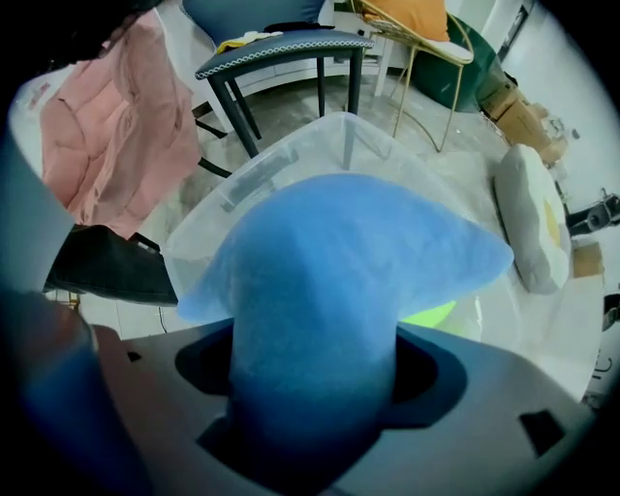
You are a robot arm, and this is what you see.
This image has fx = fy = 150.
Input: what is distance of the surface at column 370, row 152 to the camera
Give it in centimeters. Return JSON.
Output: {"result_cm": 24.1}
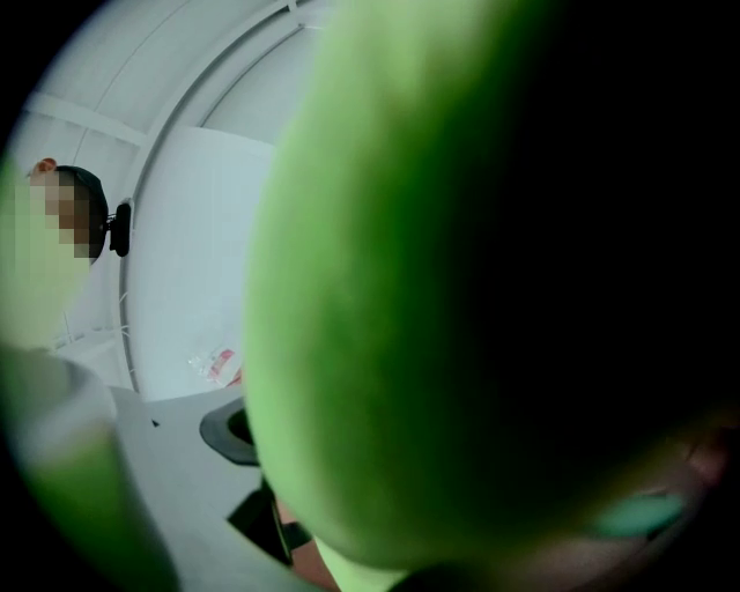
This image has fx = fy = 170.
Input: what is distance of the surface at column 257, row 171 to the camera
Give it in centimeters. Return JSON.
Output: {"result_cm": 69.0}
